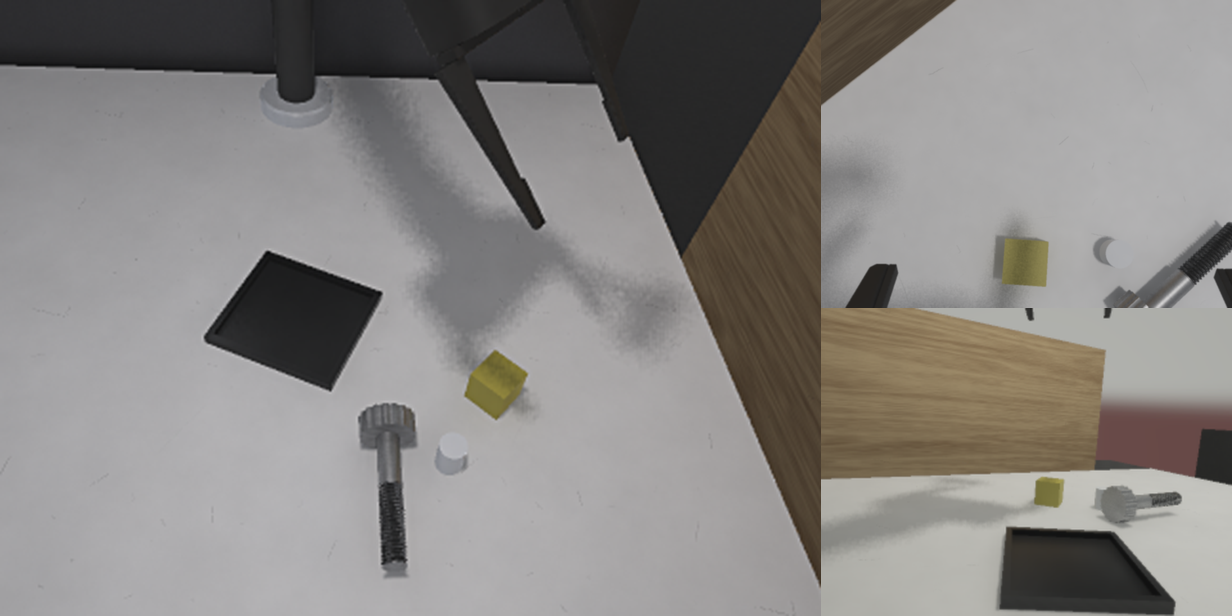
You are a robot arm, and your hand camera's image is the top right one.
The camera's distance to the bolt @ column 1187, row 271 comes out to 38.1 cm.
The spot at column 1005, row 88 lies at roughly 43.8 cm from the camera.
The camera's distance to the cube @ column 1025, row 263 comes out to 37.3 cm.
